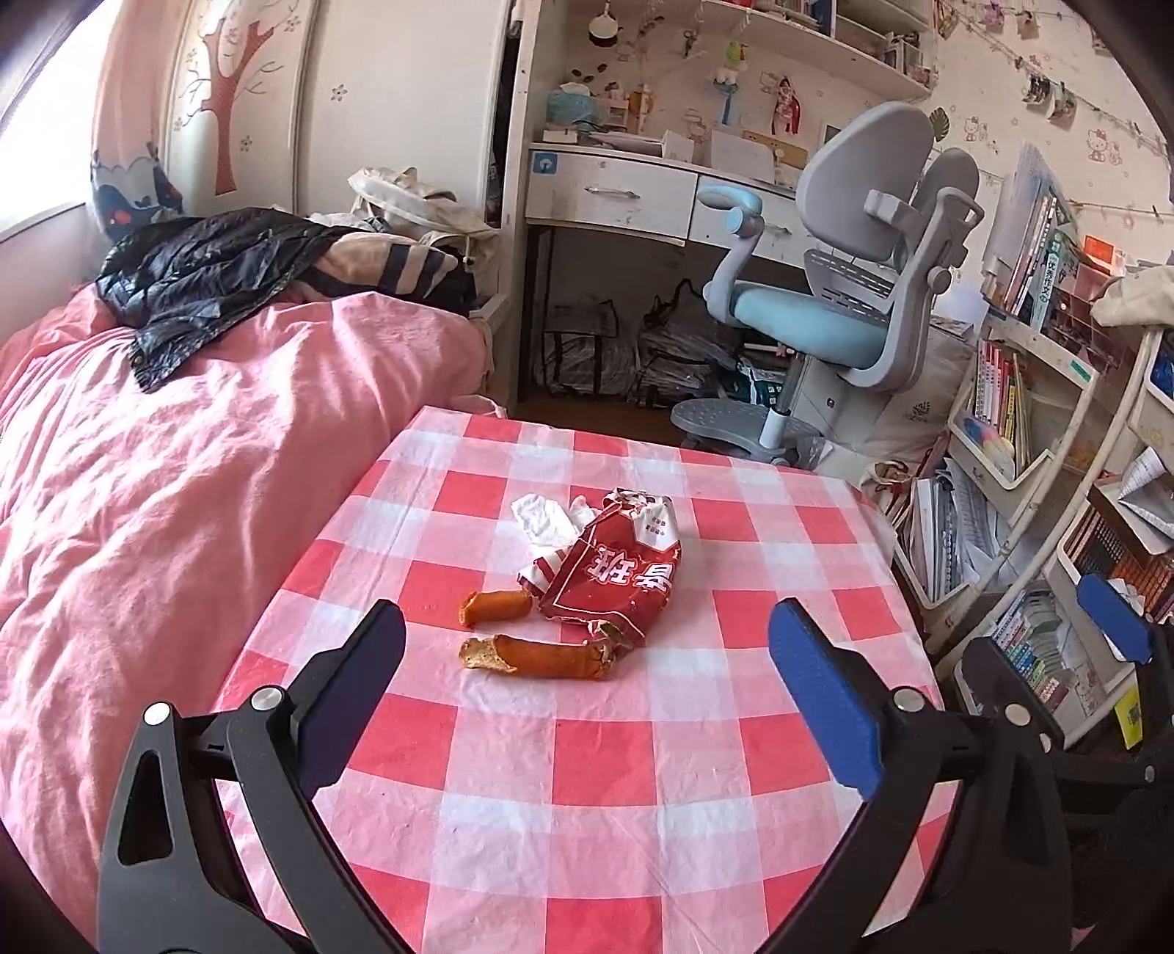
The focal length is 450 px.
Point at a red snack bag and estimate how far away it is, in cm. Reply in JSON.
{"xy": [609, 584], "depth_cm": 30.9}
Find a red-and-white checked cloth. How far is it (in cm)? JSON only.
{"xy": [666, 806], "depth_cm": 19.3}
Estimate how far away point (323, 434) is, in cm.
36.9
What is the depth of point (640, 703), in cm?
24.8
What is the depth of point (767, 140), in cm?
117.9
